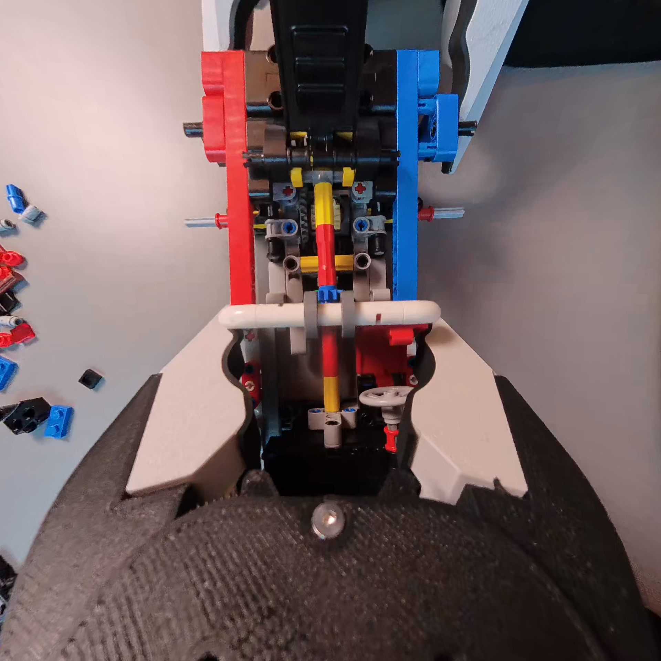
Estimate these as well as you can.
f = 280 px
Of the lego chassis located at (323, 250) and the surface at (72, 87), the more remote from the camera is the surface at (72, 87).
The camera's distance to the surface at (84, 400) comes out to 15.2 cm.
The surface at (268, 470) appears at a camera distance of 10.5 cm.
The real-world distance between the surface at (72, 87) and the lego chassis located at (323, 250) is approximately 18.4 cm.
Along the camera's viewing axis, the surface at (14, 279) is 14.8 cm out.
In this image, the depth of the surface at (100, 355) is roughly 15.3 cm.
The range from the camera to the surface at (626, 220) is 17.0 cm.
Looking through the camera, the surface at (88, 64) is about 15.6 cm away.
